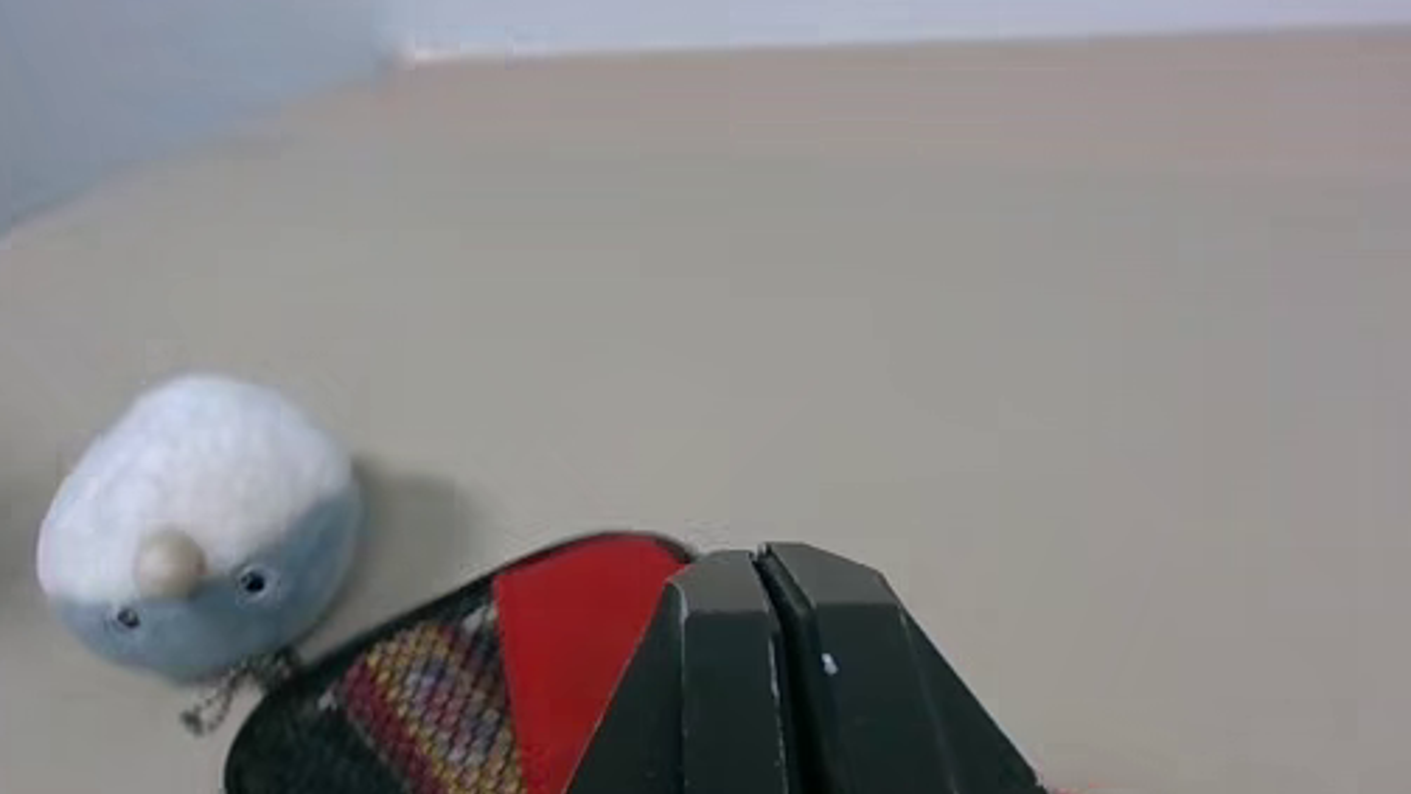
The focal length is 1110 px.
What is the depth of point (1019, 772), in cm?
6.7
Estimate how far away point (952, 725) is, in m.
0.07
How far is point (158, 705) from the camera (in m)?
0.26
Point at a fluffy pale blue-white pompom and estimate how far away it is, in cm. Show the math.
Location: (200, 537)
Edges: (91, 645), (311, 425)
Apparent size = √((311 − 91)² + (645 − 425)²) = 311 px
Physical size ≈ 7.1 cm
Depth = focal length × physical size ÷ apparent size = 1110 × 7.1 ÷ 311 = 25.3 cm
